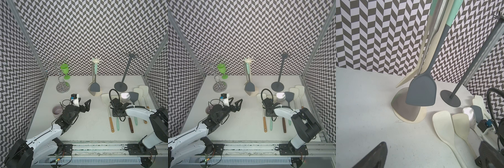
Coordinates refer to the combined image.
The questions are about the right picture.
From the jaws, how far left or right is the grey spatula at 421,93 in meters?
Left by 0.019 metres.
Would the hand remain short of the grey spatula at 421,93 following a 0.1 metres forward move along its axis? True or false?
True.
